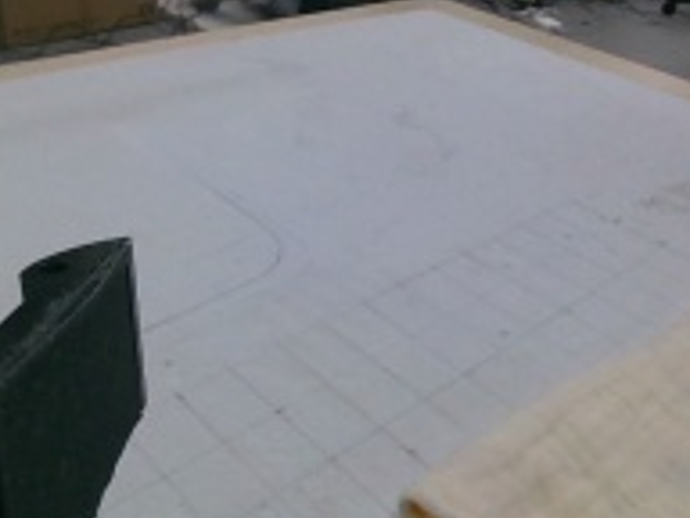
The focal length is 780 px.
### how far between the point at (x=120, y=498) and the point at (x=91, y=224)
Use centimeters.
13.8 centimetres

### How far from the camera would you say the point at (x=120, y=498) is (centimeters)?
20.1 centimetres

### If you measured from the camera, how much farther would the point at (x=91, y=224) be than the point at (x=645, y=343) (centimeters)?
5.5 centimetres

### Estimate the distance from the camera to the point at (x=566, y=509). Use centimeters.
19.0 centimetres

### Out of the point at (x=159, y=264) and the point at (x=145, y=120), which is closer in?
the point at (x=159, y=264)

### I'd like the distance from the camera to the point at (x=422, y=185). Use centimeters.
36.3 centimetres

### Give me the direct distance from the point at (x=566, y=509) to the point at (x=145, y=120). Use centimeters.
28.9 centimetres

